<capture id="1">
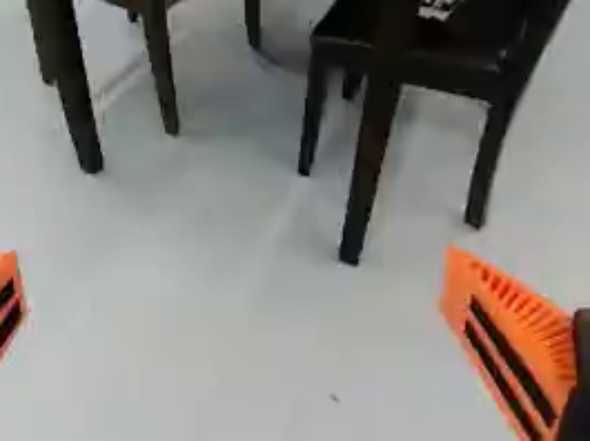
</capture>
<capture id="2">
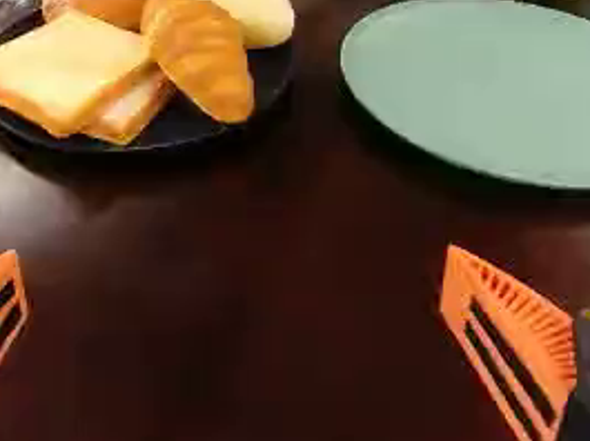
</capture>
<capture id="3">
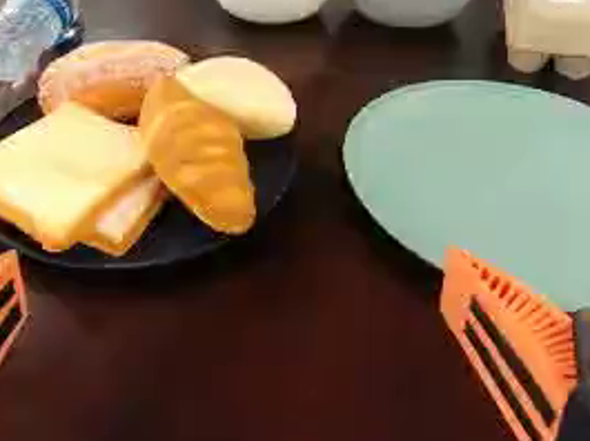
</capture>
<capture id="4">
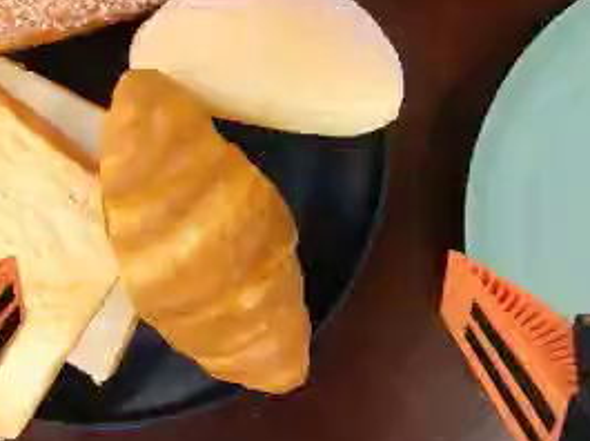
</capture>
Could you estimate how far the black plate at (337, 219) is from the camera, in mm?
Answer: roughly 256mm
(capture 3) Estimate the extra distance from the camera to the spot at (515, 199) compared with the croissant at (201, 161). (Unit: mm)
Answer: roughly 77mm
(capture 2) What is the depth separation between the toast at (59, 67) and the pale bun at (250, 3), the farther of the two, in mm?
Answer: roughly 66mm
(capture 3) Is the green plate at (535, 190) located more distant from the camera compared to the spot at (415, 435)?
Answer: yes
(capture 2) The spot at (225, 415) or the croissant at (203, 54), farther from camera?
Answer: the croissant at (203, 54)
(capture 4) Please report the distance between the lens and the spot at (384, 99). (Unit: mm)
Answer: roughly 217mm
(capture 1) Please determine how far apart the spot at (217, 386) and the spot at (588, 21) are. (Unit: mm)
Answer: roughly 1872mm
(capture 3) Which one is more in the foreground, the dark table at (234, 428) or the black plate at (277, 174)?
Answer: the dark table
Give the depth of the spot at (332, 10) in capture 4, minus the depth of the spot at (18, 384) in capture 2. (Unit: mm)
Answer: -47mm
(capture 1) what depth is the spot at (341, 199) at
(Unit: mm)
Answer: roughly 1286mm
